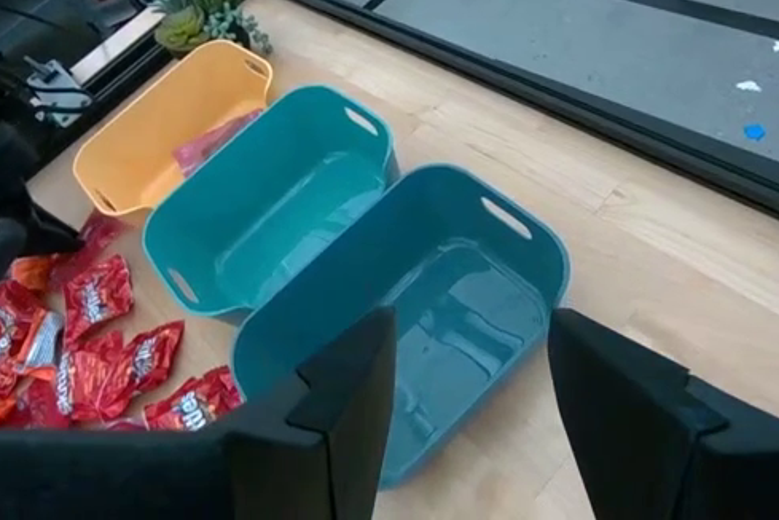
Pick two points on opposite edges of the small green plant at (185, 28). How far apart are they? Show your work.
Actual size ≈ 6.2 cm
Edges: (159, 42), (205, 19)
Size in pixels = √((205 − 159)² + (42 − 19)²) = 51 px
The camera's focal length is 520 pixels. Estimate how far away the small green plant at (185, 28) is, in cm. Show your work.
Depth = focal length × actual size ÷ size in pixels = 520 × 6.2 ÷ 51 = 63.2 cm
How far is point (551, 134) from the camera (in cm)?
45.0
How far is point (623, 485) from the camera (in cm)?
7.5
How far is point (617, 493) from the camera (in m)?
0.077
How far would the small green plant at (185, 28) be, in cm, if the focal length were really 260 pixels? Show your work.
Depth = focal length × actual size ÷ size in pixels = 260 × 6.2 ÷ 51 = 31.6 cm
